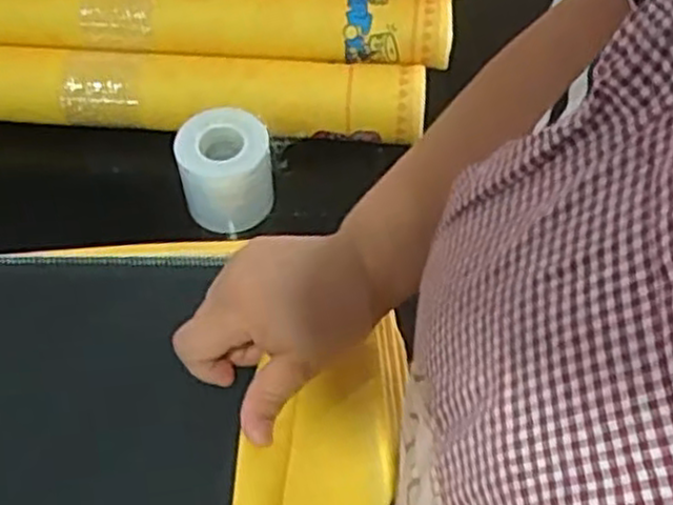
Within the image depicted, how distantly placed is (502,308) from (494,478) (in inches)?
1.90

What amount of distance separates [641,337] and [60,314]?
0.398 m

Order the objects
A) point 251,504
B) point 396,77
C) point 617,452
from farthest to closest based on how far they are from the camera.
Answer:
point 396,77 → point 251,504 → point 617,452

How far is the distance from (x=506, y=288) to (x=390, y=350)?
10.64 inches

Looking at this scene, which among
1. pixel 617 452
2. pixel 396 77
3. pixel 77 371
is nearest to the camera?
pixel 617 452

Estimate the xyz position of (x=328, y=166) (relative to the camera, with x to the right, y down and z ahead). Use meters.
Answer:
(-0.007, -0.068, 0.629)

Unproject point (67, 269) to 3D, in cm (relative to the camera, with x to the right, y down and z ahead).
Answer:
(-18.4, 1.2, 53.4)

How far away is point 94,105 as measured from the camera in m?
0.621

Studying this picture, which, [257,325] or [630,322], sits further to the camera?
[257,325]

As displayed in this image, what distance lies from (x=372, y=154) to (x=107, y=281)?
0.232m

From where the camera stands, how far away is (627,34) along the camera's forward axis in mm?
227

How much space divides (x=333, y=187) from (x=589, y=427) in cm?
46.0

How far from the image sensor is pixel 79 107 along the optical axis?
624 millimetres

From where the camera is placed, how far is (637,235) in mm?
207

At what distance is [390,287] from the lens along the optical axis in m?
0.458

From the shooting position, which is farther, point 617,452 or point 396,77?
point 396,77

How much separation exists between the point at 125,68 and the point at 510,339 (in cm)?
48.4

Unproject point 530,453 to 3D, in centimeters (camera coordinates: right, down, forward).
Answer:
(4.9, 5.1, 21.0)

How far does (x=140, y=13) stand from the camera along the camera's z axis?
0.629m

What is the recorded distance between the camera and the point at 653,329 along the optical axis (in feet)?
0.633

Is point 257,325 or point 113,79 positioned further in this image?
point 113,79

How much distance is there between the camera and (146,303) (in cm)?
51.1

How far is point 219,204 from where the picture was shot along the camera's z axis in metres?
0.565
